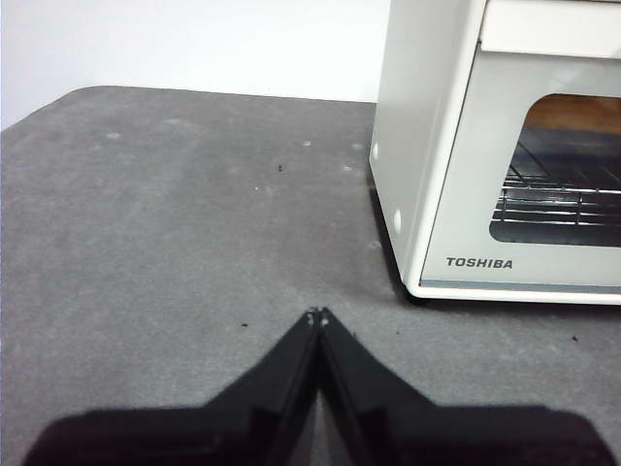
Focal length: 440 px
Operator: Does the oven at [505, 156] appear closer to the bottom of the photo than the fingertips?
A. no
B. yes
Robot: A. no
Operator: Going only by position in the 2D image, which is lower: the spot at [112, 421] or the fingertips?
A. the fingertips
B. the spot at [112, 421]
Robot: B. the spot at [112, 421]
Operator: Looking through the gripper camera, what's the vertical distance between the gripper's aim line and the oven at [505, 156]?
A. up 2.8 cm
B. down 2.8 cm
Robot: A. up 2.8 cm
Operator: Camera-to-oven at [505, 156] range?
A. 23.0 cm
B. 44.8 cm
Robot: A. 23.0 cm
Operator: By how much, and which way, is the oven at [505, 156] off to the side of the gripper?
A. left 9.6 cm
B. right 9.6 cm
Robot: B. right 9.6 cm
